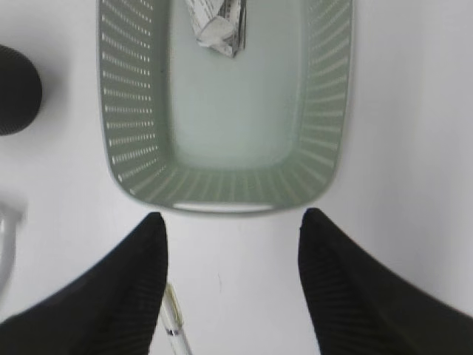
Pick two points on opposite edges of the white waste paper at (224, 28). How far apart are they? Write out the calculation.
Real size ≈ 4.2 cm
Endpoints: (193, 28), (245, 28)
Apparent size = 245 - 193 = 52 px
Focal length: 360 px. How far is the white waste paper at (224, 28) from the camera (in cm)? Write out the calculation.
Distance from the camera = focal length * real size / apparent size = 360 * 4.2 / 52 = 29.1 cm
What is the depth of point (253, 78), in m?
0.30
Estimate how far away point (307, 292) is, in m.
0.11
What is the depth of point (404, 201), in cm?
31.3
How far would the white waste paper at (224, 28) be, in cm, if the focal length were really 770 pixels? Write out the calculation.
Distance from the camera = focal length * real size / apparent size = 770 * 4.2 / 52 = 62.2 cm
